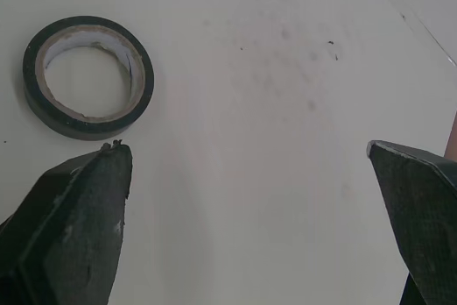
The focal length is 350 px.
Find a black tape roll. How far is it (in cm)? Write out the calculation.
Pixel: (80, 31)
Edges: (24, 78), (153, 78)
Apparent size = 153 - 24 = 129 px
Physical size ≈ 5.1 cm
Distance from the camera = focal length × physical size / apparent size = 350 × 5.1 / 129 = 13.8 cm
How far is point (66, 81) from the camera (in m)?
0.145
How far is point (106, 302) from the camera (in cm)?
7.6
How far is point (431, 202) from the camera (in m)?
0.071
